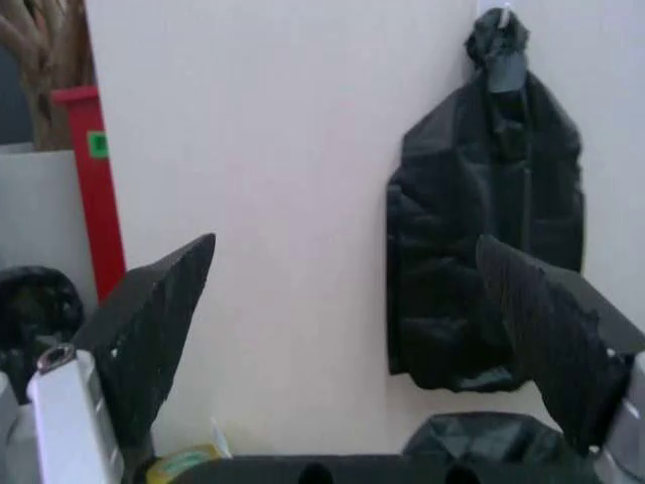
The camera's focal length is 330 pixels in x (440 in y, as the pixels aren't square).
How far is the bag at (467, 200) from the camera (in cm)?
50.0
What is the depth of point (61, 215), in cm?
73.9
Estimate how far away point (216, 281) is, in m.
0.572
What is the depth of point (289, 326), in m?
0.584
